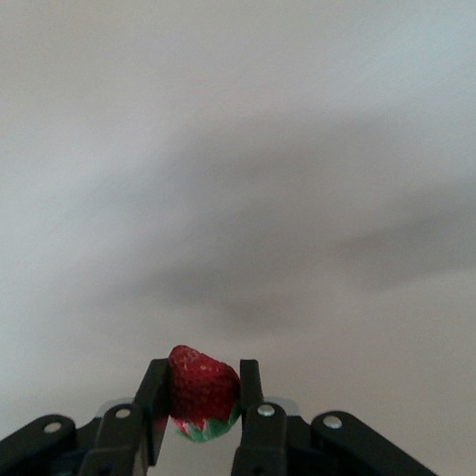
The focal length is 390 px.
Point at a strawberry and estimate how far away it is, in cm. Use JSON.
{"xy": [203, 392], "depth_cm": 14.5}
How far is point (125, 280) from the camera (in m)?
0.290
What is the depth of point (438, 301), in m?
0.235
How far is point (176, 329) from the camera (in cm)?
29.3
